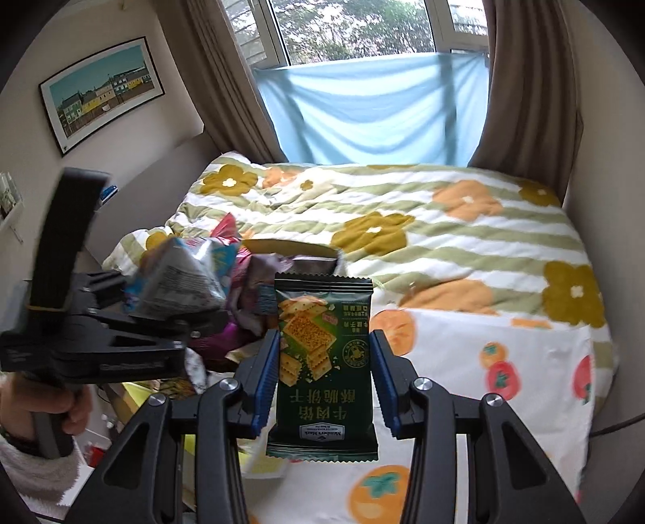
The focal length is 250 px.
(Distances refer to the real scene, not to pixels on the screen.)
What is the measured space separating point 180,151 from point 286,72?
2.787 ft

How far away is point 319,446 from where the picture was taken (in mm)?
92

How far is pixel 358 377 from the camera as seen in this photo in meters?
0.106

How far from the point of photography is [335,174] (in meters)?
1.189

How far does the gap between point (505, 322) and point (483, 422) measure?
1.260ft

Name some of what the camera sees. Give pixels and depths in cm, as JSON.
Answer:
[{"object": "bed", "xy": [442, 225], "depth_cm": 80.7}]

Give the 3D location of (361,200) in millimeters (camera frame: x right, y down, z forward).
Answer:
(167, -319, 1034)

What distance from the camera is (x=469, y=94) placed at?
91.5 centimetres

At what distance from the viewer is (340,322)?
0.116m

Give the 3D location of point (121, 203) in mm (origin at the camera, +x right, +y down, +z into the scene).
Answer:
(-1086, -383, 964)

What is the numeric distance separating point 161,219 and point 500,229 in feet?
5.423

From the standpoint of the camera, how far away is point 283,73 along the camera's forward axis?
1.168 metres

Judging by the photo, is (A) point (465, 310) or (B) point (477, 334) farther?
(A) point (465, 310)

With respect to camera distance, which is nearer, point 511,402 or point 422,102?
point 511,402

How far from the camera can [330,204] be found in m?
1.059

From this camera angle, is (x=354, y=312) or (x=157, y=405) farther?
(x=354, y=312)

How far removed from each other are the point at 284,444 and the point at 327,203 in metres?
1.053

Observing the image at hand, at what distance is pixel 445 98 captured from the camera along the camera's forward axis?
1.001 metres
